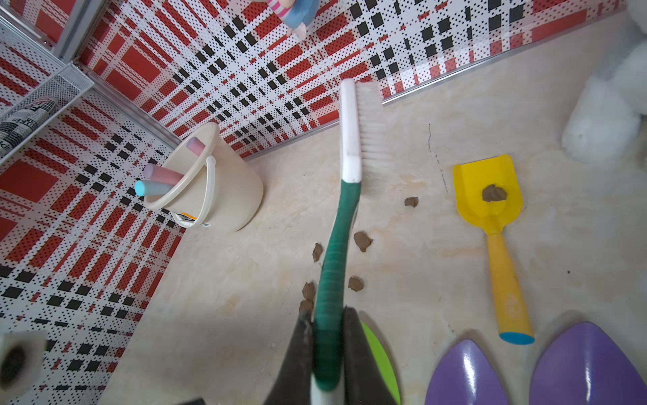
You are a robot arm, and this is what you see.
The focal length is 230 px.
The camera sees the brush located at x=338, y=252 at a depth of 0.099 meters.
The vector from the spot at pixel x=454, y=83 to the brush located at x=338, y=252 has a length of 0.477 meters.
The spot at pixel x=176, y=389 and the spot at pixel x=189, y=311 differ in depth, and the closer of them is the spot at pixel x=176, y=389.
